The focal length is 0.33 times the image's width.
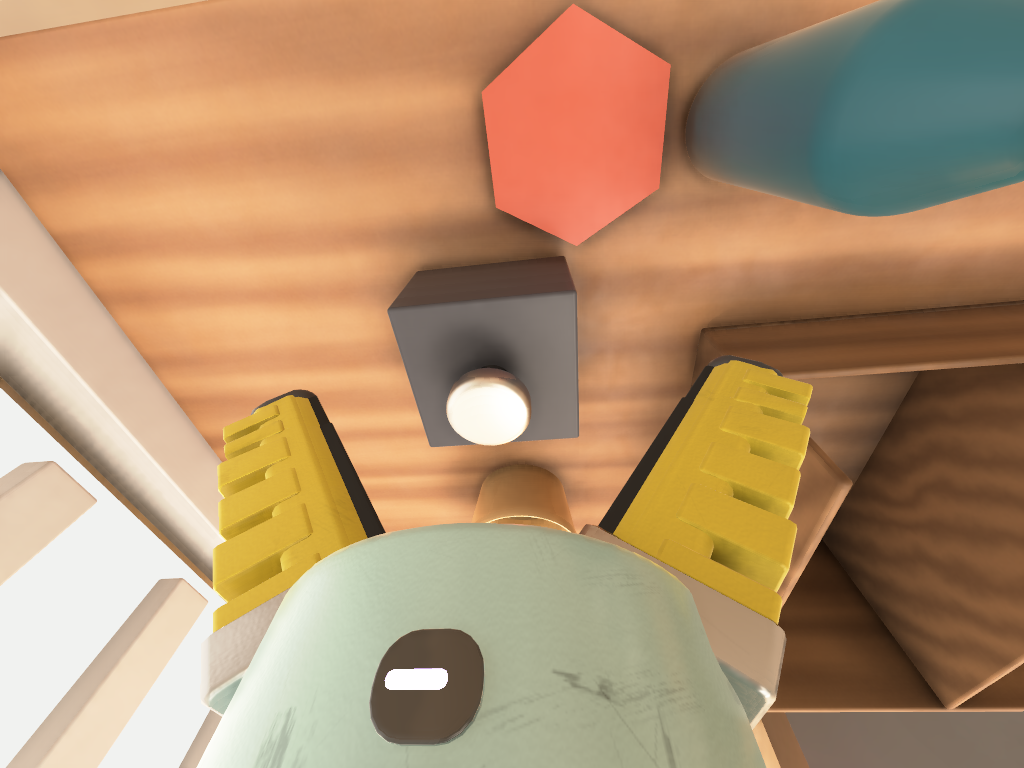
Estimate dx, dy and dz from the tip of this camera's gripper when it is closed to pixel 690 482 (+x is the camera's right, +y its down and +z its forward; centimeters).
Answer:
(3.3, 0.8, -5.0)

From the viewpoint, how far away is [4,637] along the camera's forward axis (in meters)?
0.202

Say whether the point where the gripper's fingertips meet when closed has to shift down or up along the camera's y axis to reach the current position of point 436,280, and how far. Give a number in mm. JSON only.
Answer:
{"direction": "up", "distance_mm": 66}

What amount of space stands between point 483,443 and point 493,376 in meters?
0.037

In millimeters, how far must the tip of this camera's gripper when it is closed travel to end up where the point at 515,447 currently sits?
192

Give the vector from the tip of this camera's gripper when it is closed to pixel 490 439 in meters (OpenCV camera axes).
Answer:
(-0.009, 0.017, 0.062)

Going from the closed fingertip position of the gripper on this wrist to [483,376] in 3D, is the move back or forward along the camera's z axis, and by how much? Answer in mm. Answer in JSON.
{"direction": "forward", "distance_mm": 47}

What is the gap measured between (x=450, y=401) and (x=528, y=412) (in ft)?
0.118

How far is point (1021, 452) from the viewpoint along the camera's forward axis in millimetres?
200

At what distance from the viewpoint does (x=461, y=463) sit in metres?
0.317

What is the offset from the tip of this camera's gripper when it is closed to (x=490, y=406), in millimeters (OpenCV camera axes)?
(-9, 1, 51)

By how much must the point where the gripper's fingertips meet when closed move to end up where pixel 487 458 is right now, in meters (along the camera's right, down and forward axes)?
(-0.019, 0.053, 0.195)

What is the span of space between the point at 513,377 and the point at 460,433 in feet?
0.124

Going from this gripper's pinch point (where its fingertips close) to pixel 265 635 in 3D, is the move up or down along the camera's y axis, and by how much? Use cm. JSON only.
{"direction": "down", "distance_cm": 2.3}

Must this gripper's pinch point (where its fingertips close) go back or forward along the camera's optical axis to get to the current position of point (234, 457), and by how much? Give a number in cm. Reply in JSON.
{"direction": "back", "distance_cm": 3.1}

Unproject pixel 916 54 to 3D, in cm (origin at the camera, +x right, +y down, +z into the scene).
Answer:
(8.8, -7.1, 8.1)

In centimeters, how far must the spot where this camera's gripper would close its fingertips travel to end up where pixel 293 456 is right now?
5.9

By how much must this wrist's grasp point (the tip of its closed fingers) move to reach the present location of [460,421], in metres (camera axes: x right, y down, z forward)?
(-0.023, 0.008, 0.057)

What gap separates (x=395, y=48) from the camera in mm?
170

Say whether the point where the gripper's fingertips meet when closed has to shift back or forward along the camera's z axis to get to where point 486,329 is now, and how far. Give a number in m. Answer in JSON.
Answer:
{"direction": "forward", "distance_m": 0.063}
